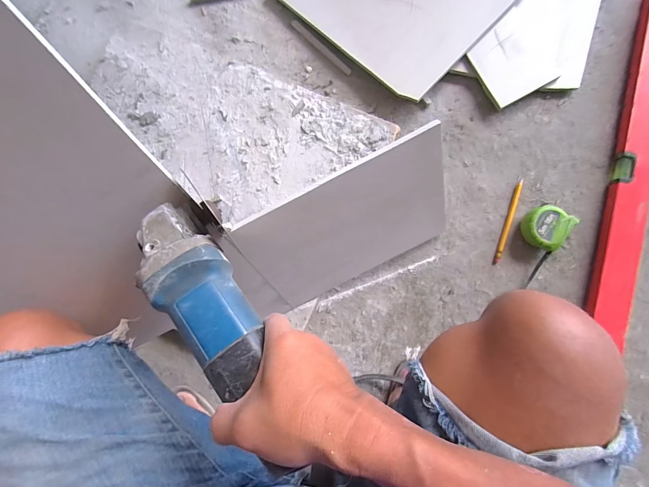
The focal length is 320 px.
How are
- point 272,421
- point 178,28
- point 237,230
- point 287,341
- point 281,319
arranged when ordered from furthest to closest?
point 178,28 > point 237,230 > point 281,319 > point 287,341 > point 272,421

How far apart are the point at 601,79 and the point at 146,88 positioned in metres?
0.793

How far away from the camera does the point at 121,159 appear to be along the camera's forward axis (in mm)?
284

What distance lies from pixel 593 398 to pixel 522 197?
39.1 centimetres

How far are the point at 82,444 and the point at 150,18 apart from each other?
0.731m

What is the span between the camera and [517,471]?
20.4 centimetres

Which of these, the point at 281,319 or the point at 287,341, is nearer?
the point at 287,341

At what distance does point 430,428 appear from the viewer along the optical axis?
0.257 m

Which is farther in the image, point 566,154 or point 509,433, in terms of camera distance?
point 566,154

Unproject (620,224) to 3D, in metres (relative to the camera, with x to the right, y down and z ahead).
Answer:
(0.446, -0.028, 0.487)

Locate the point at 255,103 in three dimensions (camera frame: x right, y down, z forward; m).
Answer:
(-0.124, -0.253, 0.586)

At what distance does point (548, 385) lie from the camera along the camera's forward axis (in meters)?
0.218

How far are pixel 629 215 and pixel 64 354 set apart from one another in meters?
0.748

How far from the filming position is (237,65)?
1.946 feet

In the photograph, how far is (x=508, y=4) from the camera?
533mm

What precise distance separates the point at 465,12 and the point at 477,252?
394mm

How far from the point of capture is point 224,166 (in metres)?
0.586

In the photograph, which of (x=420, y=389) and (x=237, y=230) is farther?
(x=237, y=230)

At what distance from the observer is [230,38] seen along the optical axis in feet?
2.065

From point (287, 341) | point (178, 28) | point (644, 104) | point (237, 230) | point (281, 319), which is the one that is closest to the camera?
point (287, 341)

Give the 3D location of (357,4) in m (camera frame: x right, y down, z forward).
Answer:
(0.059, -0.421, 0.571)

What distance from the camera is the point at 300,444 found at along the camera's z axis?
21.0 cm

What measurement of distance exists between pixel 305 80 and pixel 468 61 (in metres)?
0.284
